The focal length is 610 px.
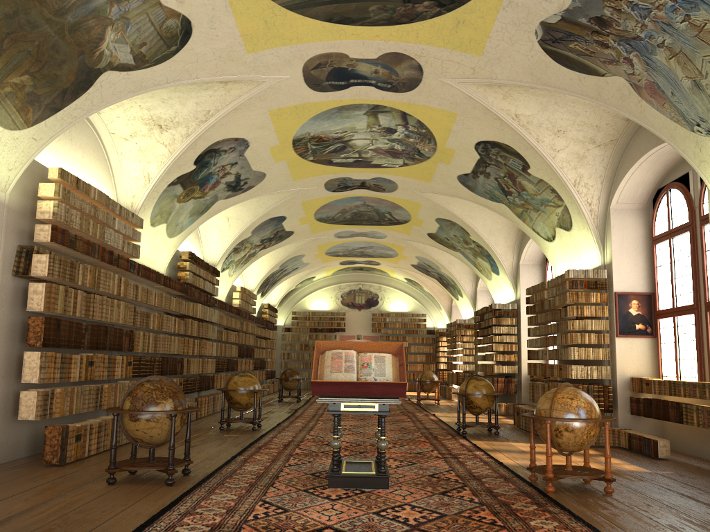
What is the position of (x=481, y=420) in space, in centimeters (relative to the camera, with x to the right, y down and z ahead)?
(383, 432, 1862)

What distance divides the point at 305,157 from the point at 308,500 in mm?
11524

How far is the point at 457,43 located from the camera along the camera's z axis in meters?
10.9

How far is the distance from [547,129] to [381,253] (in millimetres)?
19470

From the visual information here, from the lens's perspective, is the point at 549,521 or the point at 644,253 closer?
the point at 549,521

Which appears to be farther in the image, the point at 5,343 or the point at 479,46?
the point at 479,46

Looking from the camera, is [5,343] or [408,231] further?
[408,231]

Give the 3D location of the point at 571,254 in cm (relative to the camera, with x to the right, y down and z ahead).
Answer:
(556, -61, 1577)

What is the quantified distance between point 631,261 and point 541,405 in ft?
21.8

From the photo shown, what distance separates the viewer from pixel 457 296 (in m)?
32.0

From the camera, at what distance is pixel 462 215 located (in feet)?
68.6

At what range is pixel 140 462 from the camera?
8.62m

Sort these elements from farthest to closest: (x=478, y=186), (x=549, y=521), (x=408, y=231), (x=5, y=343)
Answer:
(x=408, y=231) > (x=478, y=186) > (x=5, y=343) > (x=549, y=521)

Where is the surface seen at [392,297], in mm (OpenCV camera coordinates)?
(2382, 1236, 39471)

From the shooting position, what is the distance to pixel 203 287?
19462 millimetres

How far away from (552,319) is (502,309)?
8942mm

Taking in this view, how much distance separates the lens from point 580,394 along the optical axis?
8.46 m

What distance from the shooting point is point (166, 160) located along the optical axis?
13710 millimetres

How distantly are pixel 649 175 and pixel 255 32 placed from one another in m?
8.62

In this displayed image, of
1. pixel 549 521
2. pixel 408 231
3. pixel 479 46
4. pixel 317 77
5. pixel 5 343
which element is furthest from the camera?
pixel 408 231

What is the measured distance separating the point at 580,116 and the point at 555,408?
6864 mm

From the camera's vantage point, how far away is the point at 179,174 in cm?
1453

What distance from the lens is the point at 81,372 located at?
10986 mm
